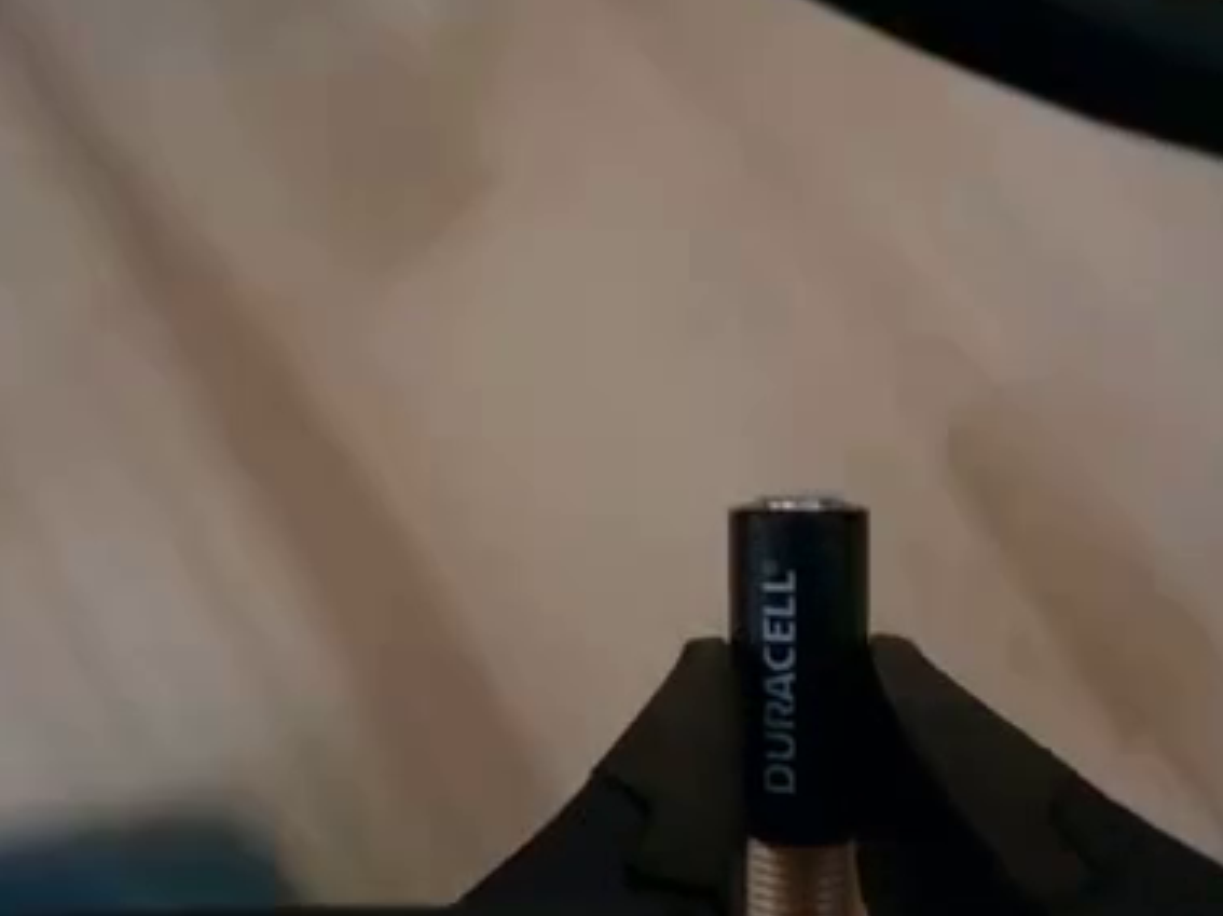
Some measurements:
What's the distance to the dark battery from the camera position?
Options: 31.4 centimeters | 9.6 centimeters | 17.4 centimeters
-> 9.6 centimeters
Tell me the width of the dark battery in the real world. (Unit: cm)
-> 1.2 centimeters
